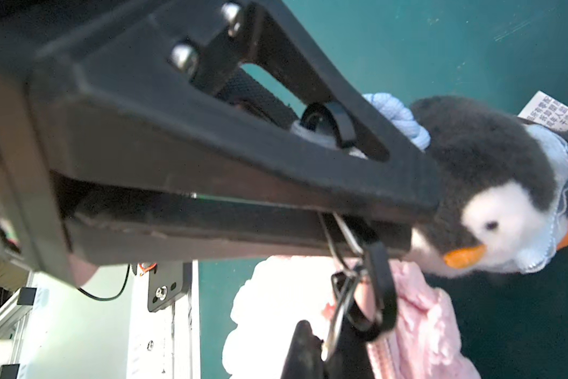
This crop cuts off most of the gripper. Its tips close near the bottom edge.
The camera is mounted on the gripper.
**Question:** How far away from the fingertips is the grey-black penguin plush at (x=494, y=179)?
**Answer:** 7.0 centimeters.

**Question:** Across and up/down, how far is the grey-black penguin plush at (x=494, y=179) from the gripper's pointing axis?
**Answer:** 5.6 centimeters to the right / 2.9 centimeters up.

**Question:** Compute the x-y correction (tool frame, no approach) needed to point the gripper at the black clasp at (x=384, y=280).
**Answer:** 1.5 centimeters to the right / 3.3 centimeters up.

